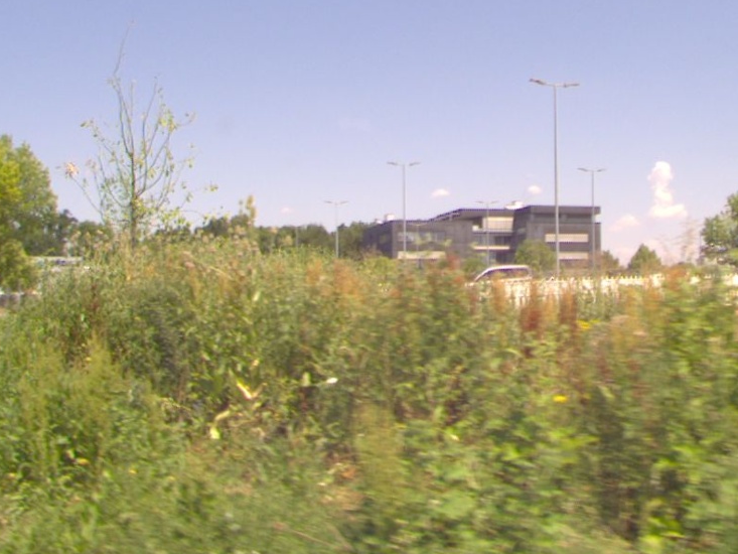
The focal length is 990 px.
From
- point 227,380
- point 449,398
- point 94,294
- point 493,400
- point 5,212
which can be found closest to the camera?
point 493,400

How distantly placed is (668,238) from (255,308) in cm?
355

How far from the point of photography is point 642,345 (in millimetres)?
5432

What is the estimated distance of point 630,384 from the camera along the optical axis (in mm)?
5396

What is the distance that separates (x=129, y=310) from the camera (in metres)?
8.73

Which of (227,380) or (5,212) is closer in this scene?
(227,380)

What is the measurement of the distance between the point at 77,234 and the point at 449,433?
8.04m

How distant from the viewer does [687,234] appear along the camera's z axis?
831 centimetres

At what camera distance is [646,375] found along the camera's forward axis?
509 centimetres

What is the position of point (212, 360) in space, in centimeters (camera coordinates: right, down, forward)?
(-126, 66, 823)

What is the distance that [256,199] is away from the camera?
7.98 metres

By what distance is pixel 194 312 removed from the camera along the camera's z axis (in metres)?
8.66

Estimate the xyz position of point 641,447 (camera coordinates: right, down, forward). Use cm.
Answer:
(145, 87, 513)

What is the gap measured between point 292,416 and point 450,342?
139 centimetres

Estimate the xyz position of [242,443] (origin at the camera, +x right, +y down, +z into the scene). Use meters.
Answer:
(-0.92, 1.18, 7.38)

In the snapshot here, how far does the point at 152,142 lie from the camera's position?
1481 centimetres

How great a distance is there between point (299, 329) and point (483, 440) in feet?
6.19

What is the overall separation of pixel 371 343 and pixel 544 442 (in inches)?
67.1

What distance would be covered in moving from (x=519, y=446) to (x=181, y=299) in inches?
157

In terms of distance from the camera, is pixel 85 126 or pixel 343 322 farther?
pixel 85 126

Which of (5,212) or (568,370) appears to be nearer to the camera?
(568,370)

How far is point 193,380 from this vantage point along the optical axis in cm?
832

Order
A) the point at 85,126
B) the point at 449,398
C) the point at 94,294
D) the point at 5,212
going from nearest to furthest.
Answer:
the point at 449,398 < the point at 94,294 < the point at 85,126 < the point at 5,212
